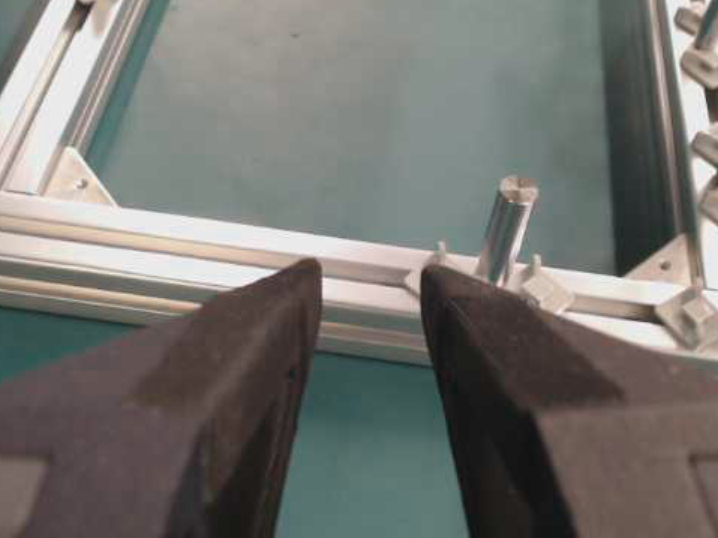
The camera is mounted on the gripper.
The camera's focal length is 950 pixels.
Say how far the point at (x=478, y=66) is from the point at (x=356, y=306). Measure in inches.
6.9 inches.
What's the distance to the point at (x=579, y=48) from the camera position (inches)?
18.2 inches.
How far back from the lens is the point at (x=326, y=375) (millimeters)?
337 millimeters.
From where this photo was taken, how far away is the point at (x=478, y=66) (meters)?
0.448 meters.
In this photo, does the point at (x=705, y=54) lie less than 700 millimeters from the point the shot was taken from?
Yes.
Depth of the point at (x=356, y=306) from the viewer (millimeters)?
324 millimeters.
